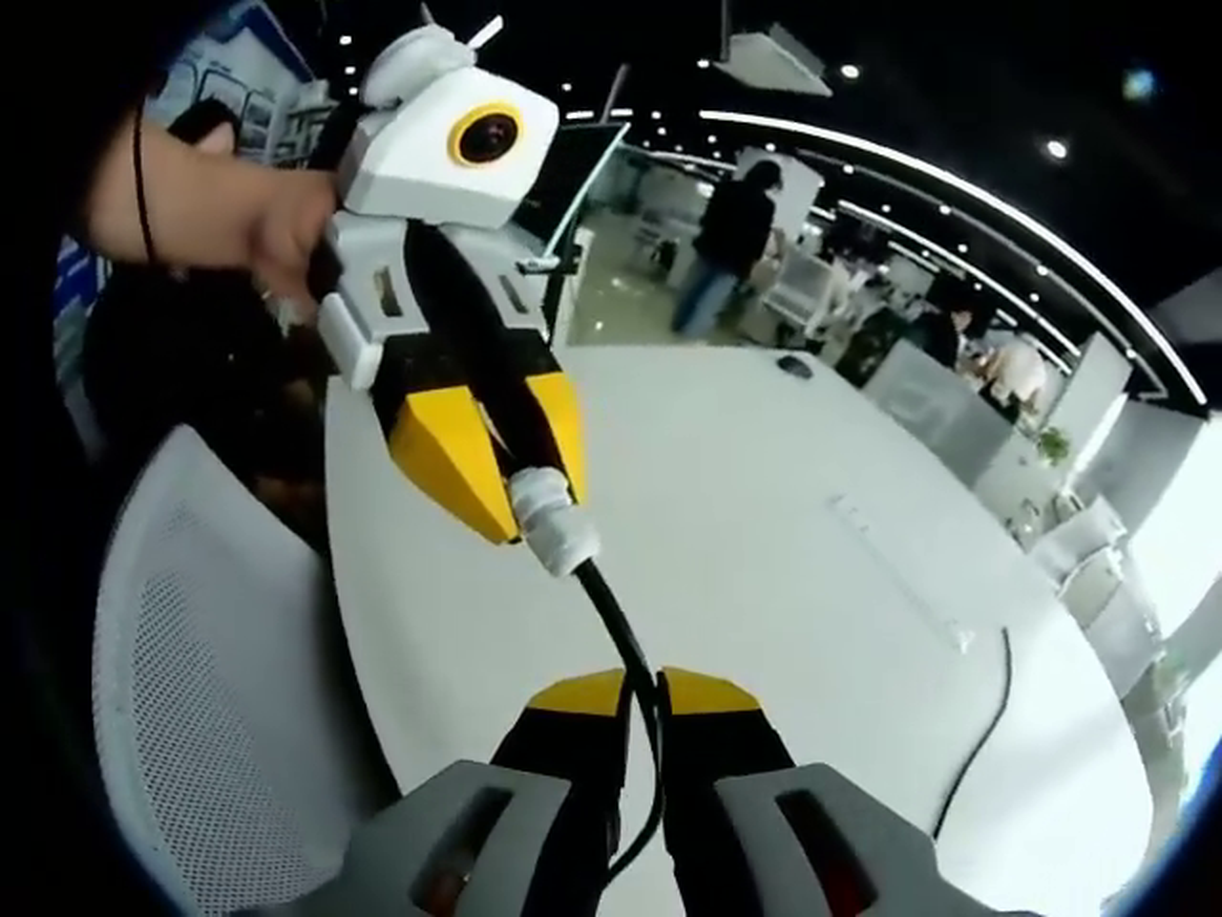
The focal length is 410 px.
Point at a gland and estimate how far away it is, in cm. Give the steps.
Position in the image: (550, 522)
Opposite edges: (522, 472), (578, 565)
Span in pixels = √((578 − 522)² + (565 − 472)²) = 109 px
True span ≈ 3.0 cm
Distance = focal length × true span / span in pixels = 410 × 3.0 / 109 = 11.3 cm
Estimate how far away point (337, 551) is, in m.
0.275
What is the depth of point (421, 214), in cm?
11.0
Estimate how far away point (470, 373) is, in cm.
13.0
